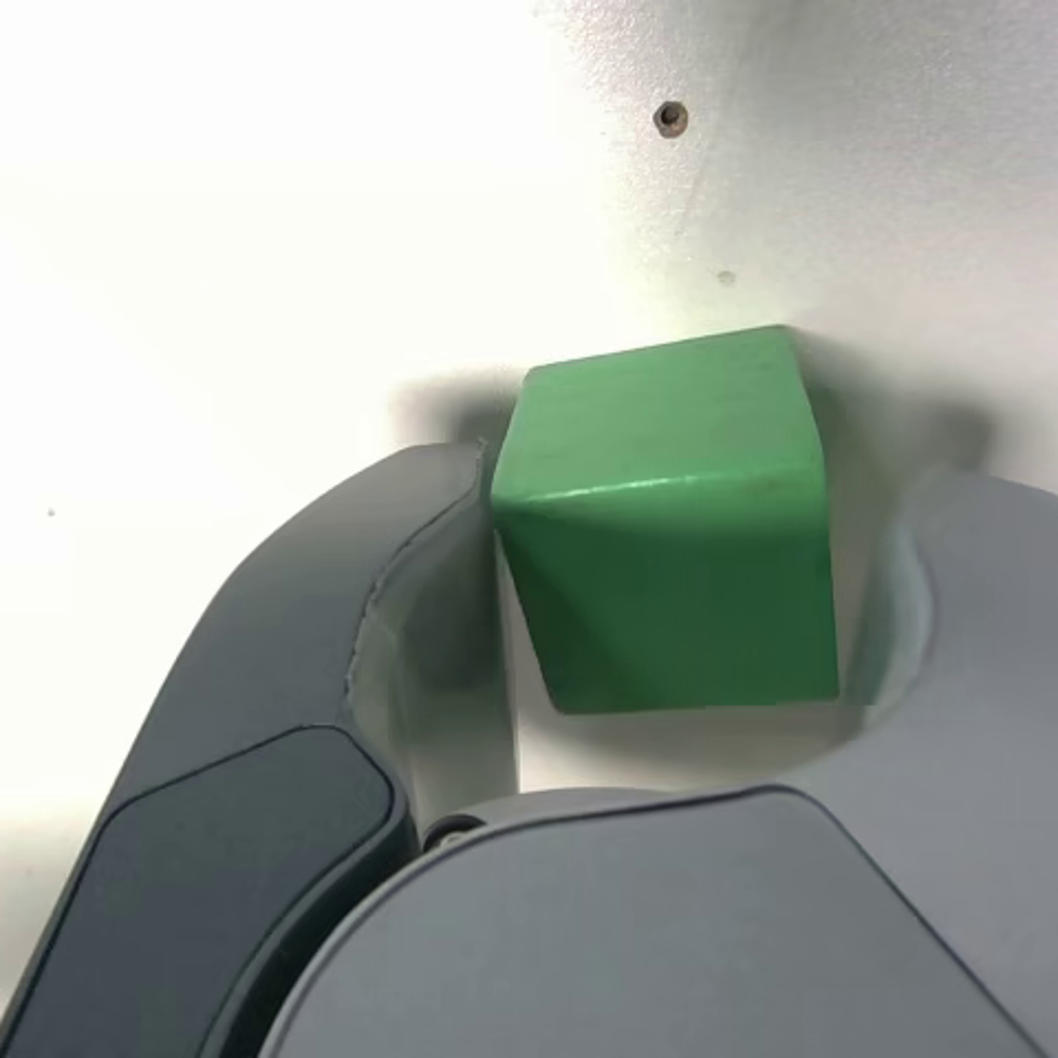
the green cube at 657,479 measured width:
1.5 in.
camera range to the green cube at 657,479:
3.9 in.
